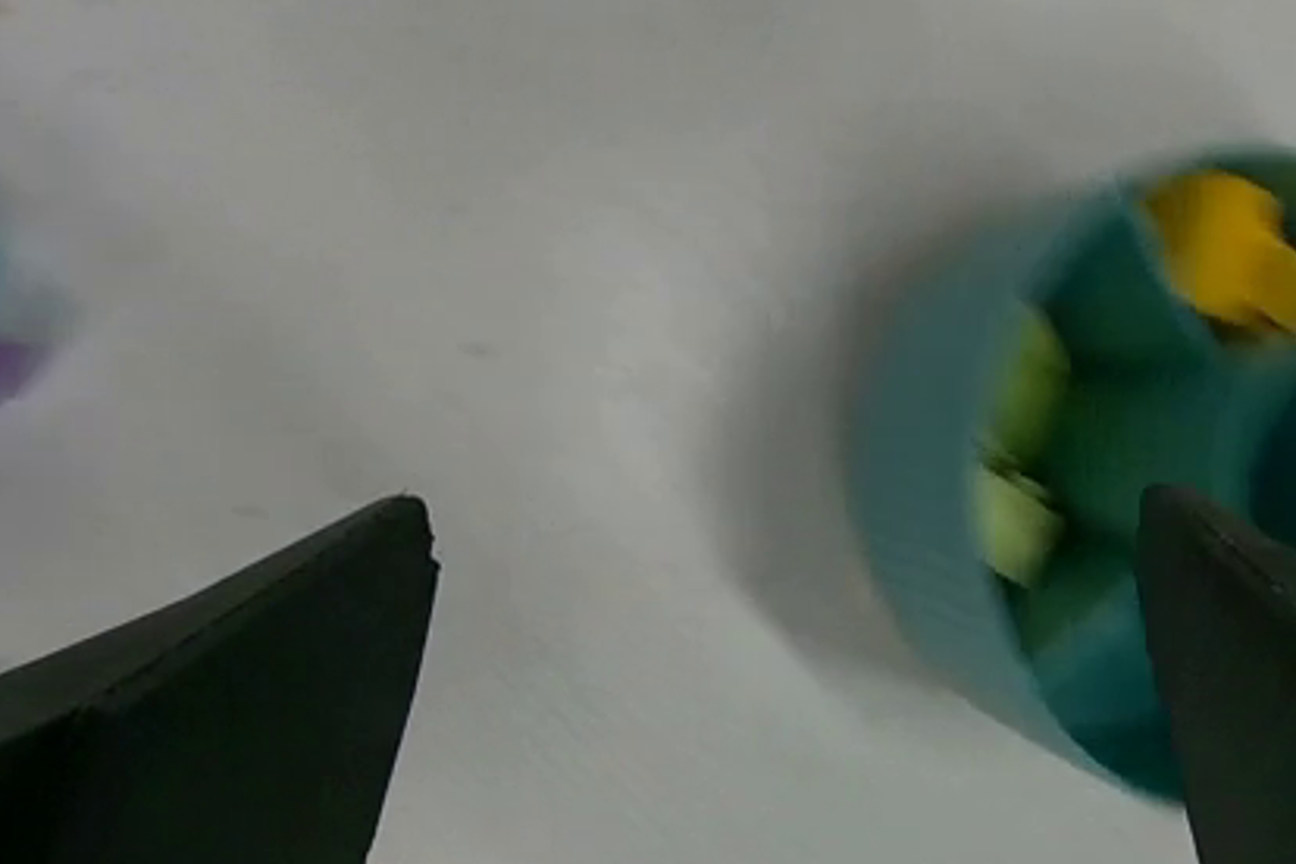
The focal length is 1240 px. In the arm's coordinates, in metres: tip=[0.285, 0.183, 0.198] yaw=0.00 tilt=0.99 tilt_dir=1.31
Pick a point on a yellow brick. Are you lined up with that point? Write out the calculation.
Yellow brick: pixel (1234, 248)
Going straight down, the gripper lands at: (556, 483)
Gap right in the image ≈ 0.136 m
Gap up in the image ≈ 0.051 m
Image right, in the arm's axes = (cos(yaw), sin(yaw)) = (cos(0.00), sin(0.00)) = (1.000, 0.000)
Image up, in the arm's axes = (-sin(yaw), cos(yaw)) = (0.000, 1.000)
Move = gap right × image right + gap up × image up = 0.136 × (1.000, 0.000) + 0.051 × (0.000, 1.000) = (0.136, 0.051) m
Goal = tip + move = (0.285, 0.183) + (0.136, 0.051) = (0.421, 0.234) m
Length of the move = √(0.136² + 0.051²) = 0.145 m
Lined up (within 0.02 m)? 0.145 ≥ 0.02, so no
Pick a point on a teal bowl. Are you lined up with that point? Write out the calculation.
Teal bowl: pixel (909, 461)
Going straight down, the gripper lands at: (556, 483)
Gap right in the image ≈ 0.068 m
Gap up in the image ≈ 0.004 m
Image right, in the arm's axes = (cos(yaw), sin(yaw)) = (cos(0.00), sin(0.00)) = (1.000, 0.000)
Image up, in the arm's axes = (-sin(yaw), cos(yaw)) = (0.000, 1.000)
Move = gap right × image right + gap up × image up = 0.068 × (1.000, 0.000) + 0.004 × (0.000, 1.000) = (0.068, 0.004) m
Goal = tip + move = (0.285, 0.183) + (0.068, 0.004) = (0.353, 0.187) m
Length of the move = √(0.068² + 0.004²) = 0.068 m
Lined up (within 0.02 m)? 0.068 ≥ 0.02, so no
